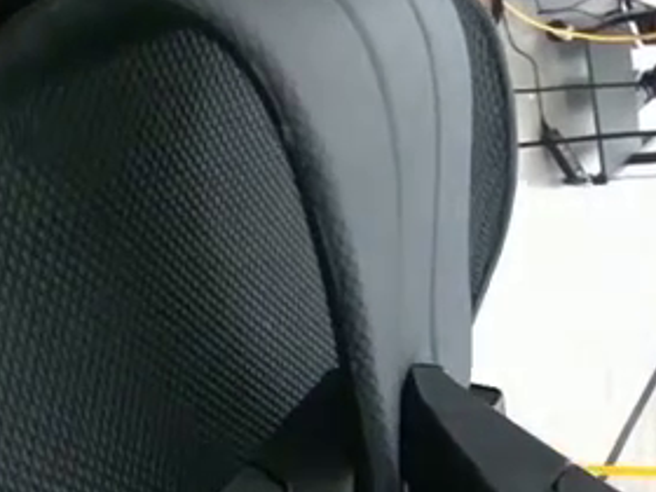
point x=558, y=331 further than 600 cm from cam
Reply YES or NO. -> NO
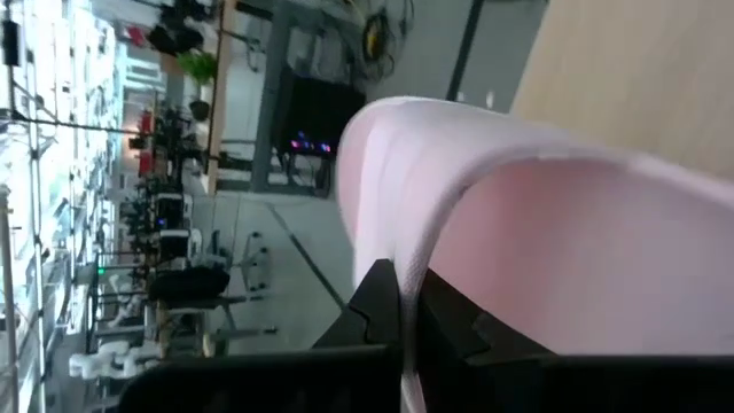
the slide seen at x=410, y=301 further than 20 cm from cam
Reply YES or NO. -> NO
